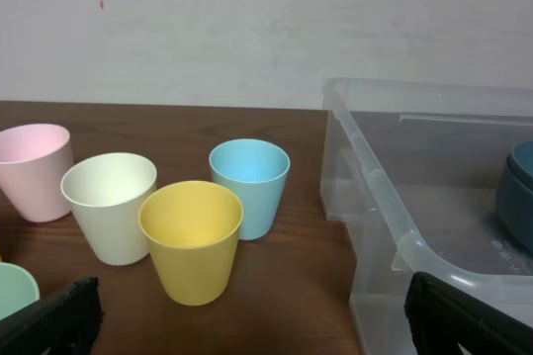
What's the left-right separation from the fingertips to the container at (421,137)? Answer in a sentence. To be in line with the container at (421,137), the fingertips should slide 8.1 inches to the right.
How far forward until the jaws are level with the container at (421,137)? Answer in a sentence. Projected onto the approach axis, the distance from the fingertips to the container at (421,137) comes to 11.3 inches.
Determine the axial distance between the fingertips and the blue bowl at (529,217). Answer in a sentence. The blue bowl at (529,217) lies ahead of the gripper tips, along the gripper axis, by 7.4 inches.
Give me the fingertip distance to the yellow cup at (191,213). Answer in a sentence. The gap from the gripper tips to the yellow cup at (191,213) is around 7.5 inches.
side-to-side offset of the blue bowl at (529,217) from fingertips
Answer in a sentence. Seen from the wrist camera, the blue bowl at (529,217) is offset from the fingertips by 10.7 inches to the right.
